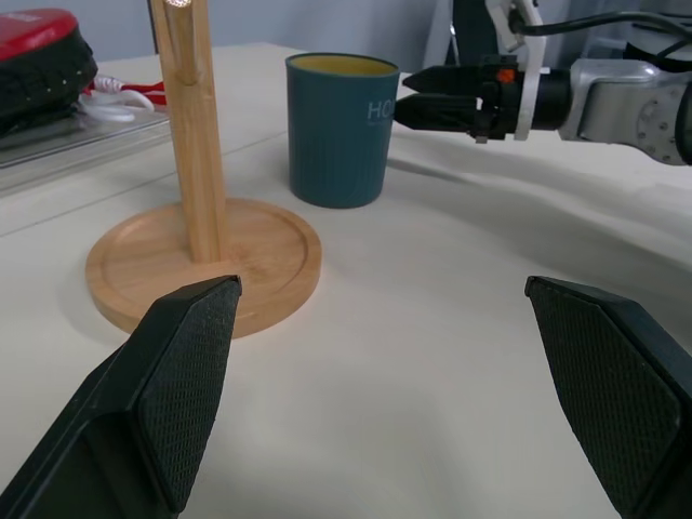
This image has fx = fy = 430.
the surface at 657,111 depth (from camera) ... 29 cm
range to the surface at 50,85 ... 33 cm
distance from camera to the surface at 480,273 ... 28 cm
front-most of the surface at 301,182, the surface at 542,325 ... The surface at 542,325
